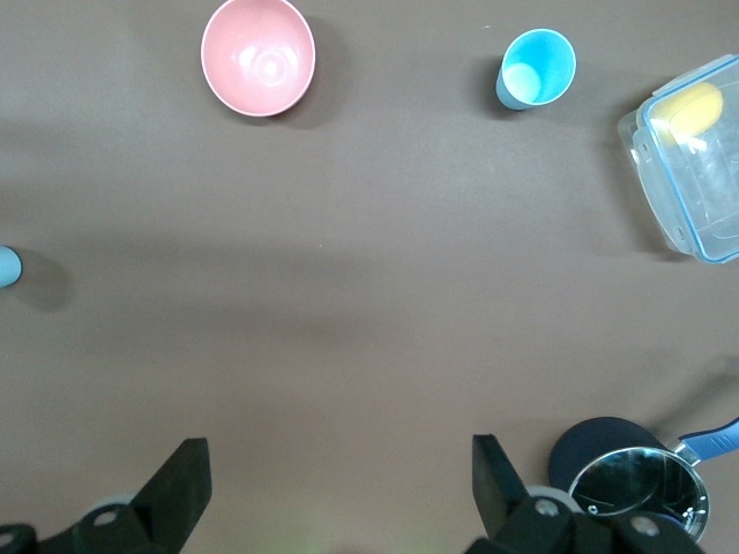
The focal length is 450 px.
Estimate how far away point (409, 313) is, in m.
0.61
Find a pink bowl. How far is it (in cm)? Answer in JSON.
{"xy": [258, 51], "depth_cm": 54.8}
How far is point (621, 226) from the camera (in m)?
0.57
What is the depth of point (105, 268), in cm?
62.5
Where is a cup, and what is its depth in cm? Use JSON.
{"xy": [539, 62], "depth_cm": 52.3}
